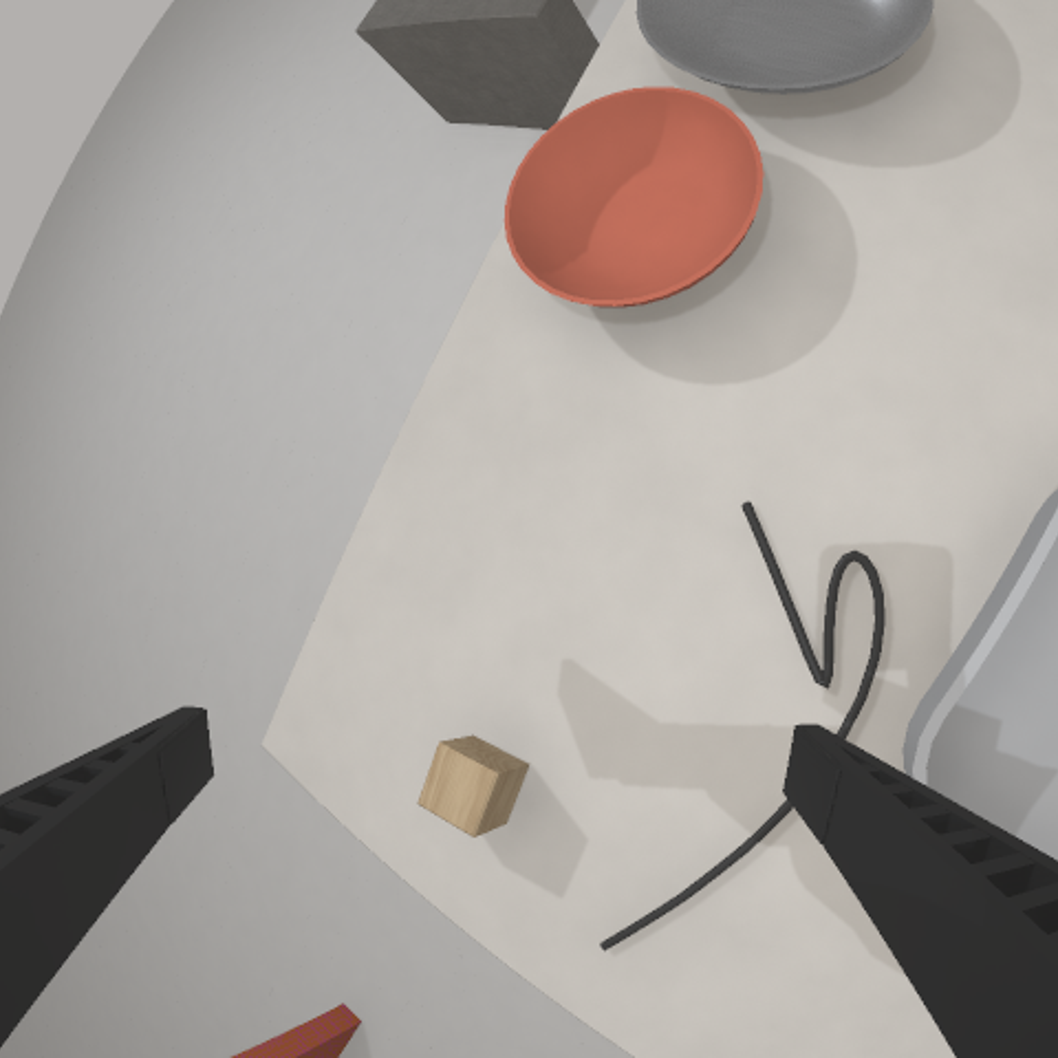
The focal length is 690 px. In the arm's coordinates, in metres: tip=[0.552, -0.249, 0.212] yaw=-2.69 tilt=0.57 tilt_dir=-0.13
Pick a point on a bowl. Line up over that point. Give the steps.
Bowl: at (633, 197)
Spot straight below the gripper: (721, 693)
Error right in the picture ≈ -0.032 m
Error up in the picture ≈ 0.267 m
Picture right, in the arm's axes = (cos(yaw), sin(yaw)) = (cos(-2.69), sin(-2.69)) = (-0.900, -0.436)
Picture up, in the arm's axes = (-sin(yaw), cos(yaw)) = (0.436, -0.900)
Move = error right × picture right + error up × picture up = -0.032 × (-0.900, -0.436) + 0.267 × (0.436, -0.900) = (0.145, -0.226) m
Goal = tip + move = (0.552, -0.249) + (0.145, -0.226) = (0.697, -0.475) m
Distance to move = √(0.145² + (-0.226)²) = 0.269 m
Lined up already (within 0.02 m)? 0.269 ≥ 0.02, so no
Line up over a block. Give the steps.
Block: at (472, 785)
Spot straight below the gripper: (721, 693)
Error right in the picture ≈ -0.108 m
Error up in the picture ≈ -0.046 m
Picture right, in the arm's axes = (cos(yaw), sin(yaw)) = (cos(-2.69), sin(-2.69)) = (-0.900, -0.436)
Picture up, in the arm's axes = (-sin(yaw), cos(yaw)) = (0.436, -0.900)
Move = error right × picture right + error up × picture up = -0.108 × (-0.900, -0.436) + (-0.046) × (0.436, -0.900) = (0.077, 0.088) m
Goal = tip + move = (0.552, -0.249) + (0.077, 0.088) = (0.629, -0.161) m
Distance to move = √(0.077² + 0.088²) = 0.117 m
Lined up already (within 0.02 m)? 0.117 ≥ 0.02, so no
